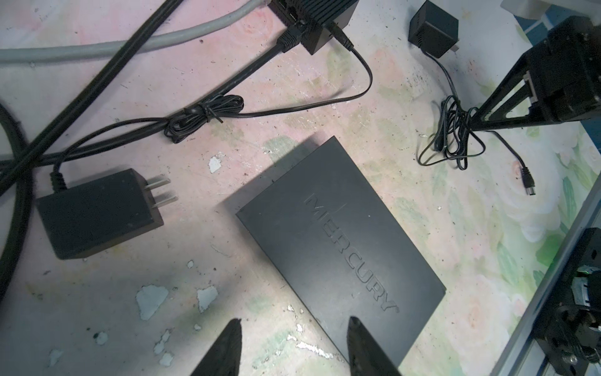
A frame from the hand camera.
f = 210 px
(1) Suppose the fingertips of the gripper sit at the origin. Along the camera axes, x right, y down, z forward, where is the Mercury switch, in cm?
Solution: (3.7, -1.3, 7.2)
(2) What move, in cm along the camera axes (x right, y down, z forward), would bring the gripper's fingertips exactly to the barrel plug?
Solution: (32.1, -7.2, 19.2)
